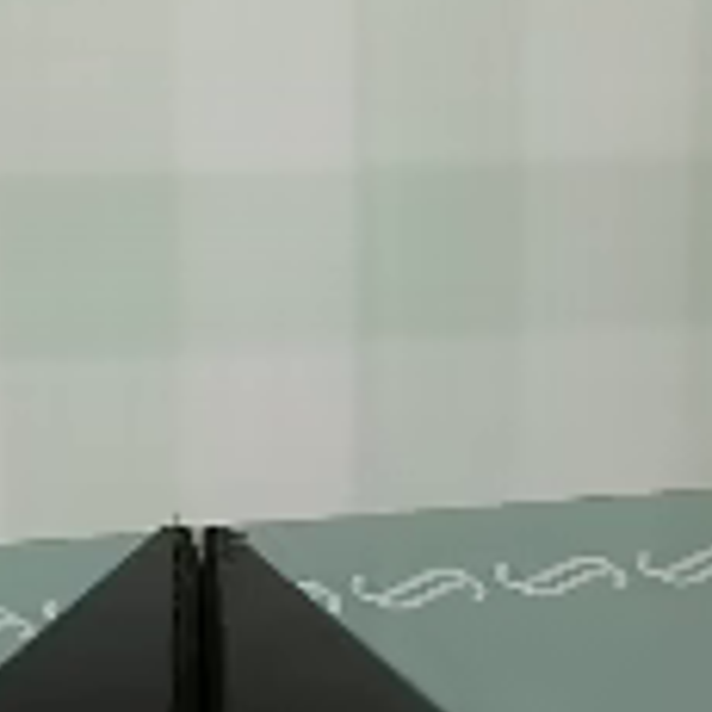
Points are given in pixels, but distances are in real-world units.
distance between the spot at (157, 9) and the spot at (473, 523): 14 cm
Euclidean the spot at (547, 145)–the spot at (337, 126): 5 cm
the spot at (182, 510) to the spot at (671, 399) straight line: 12 cm
